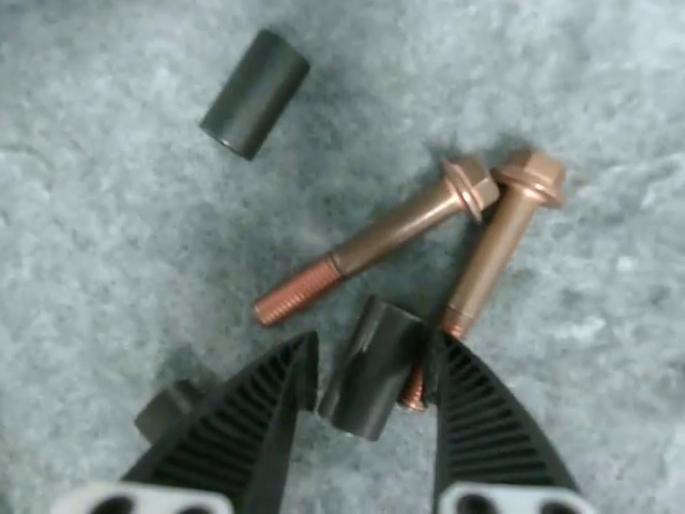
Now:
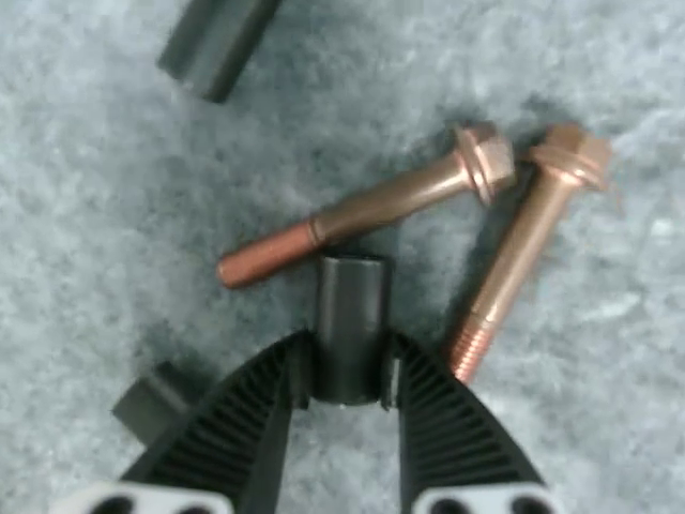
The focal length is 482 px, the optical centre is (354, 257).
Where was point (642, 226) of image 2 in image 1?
[610, 264]
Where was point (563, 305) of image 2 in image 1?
[543, 334]
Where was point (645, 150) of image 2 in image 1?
[609, 200]
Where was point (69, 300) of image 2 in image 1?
[104, 326]
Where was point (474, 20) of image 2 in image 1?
[460, 96]
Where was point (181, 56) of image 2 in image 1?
[220, 120]
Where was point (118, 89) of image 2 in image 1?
[165, 148]
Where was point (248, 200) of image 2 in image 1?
[268, 239]
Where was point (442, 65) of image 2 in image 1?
[434, 130]
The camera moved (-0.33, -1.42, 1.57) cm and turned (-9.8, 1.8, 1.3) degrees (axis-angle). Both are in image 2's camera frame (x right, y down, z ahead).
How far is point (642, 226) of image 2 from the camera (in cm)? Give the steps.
In image 1: (610, 264)
Lens distortion: small
Without the rotation = (610, 264) rotated by (9.8, -1.8, -1.3) degrees = (593, 176)
Parallax in y = 176 - 226 = -50 px
Pixels from centre = 176 - 257 = -81 px
Depth = (focal length · move down - pixels from centre · move ahead) / parallax = (482 · (-1.42) - (-81) · 1.57) / (-50) = (-684.44 - (-127.17)) / (-50) = -557.27 / (-50) = 11.1 cm
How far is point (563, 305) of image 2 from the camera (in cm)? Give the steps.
In image 1: (543, 334)
Lens distortion: small
Without the rotation = (543, 334) rotated by (9.8, -1.8, -1.3) degrees = (524, 246)
Parallax in y = 246 - 305 = -59 px
Pixels from centre = 246 - 257 = -11 px
Depth = (focal length · move down - pixels from centre · move ahead) / parallax = (482 · (-1.42) - (-11) · 1.57) / (-59) = (-684.44 - (-17.27)) / (-59) = -667.17 / (-59) = 11.3 cm
